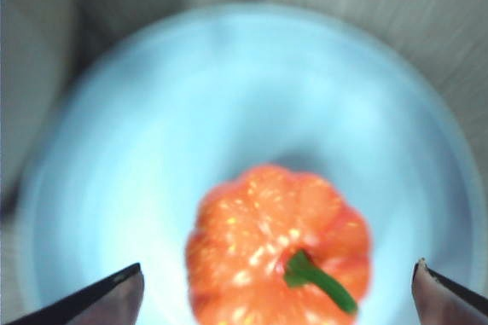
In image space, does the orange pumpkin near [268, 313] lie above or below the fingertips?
In the photo, the orange pumpkin near [268, 313] is below the fingertips.
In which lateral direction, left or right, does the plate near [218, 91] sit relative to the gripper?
The side of the gripper that the plate near [218, 91] is on is the left.
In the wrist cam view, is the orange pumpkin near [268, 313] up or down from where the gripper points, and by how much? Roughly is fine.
To bring the jaws onto the orange pumpkin near [268, 313] vertically in the wrist view, the gripper should travel 16 mm down.
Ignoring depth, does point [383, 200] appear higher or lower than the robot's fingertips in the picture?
In the picture, point [383, 200] appears higher than the robot's fingertips.
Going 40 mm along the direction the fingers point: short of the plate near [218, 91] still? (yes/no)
Yes.
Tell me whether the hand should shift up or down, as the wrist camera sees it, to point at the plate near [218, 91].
In the wrist camera image, pointing straight at the plate near [218, 91] requires the gripper to move up.
